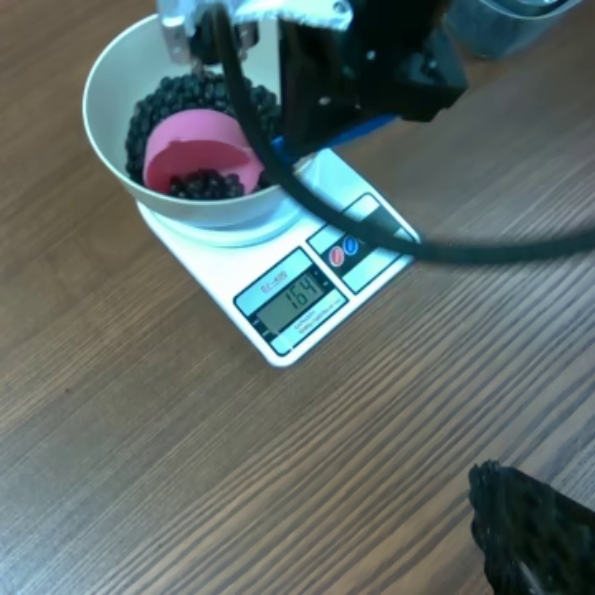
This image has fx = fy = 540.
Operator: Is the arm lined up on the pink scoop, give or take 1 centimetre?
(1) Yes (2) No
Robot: 2
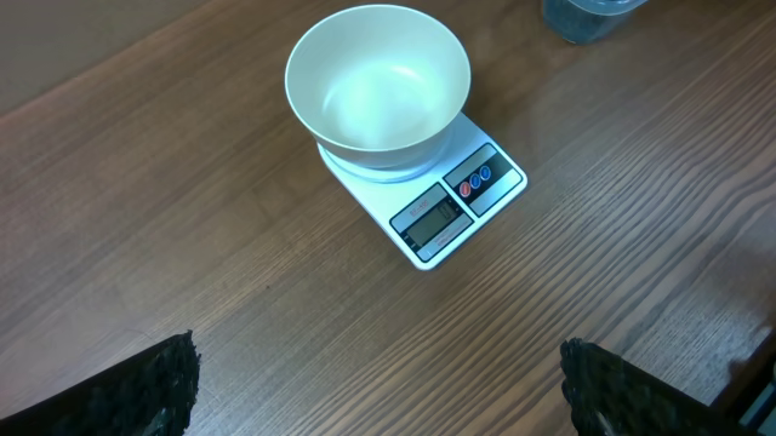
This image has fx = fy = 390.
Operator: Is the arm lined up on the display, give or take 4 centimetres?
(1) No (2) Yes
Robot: 1
